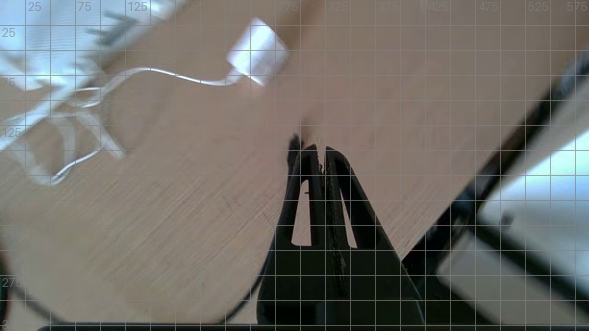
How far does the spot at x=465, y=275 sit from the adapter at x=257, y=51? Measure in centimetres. ~32.6 centimetres.
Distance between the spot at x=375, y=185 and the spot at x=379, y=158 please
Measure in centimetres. ~3.0 centimetres.
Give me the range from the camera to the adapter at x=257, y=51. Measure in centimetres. ~32.4 centimetres.
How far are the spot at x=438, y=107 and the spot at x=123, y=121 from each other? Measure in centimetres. ~38.3 centimetres.
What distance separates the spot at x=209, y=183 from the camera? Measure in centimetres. ~35.0 centimetres.
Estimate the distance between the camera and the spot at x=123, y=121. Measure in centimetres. ~38.4 centimetres.
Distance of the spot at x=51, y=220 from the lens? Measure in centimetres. ~36.5 centimetres.
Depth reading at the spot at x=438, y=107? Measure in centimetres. ~33.7 centimetres.
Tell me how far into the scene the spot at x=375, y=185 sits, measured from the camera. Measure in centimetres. ~32.2 centimetres.
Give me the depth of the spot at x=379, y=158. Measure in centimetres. ~32.9 centimetres.
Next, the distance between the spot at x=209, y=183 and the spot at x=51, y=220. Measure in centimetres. ~20.4 centimetres.
